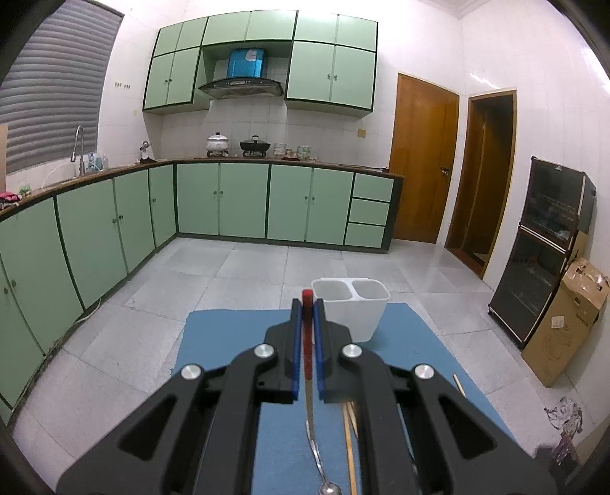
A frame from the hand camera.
The distance from the camera to the spot at pixel (265,144) is 2.1 meters.
The white two-compartment holder near (355,312) is at a depth of 0.4 meters.
Looking through the camera, the blue mat near (229,343) is about 0.4 meters away.
From the look of it, the spot at pixel (284,60) is 2.0 meters from the camera.
The spot at pixel (147,226) appears at a camera distance of 1.6 meters.
The camera sees the spot at pixel (366,261) at a depth of 2.1 meters.
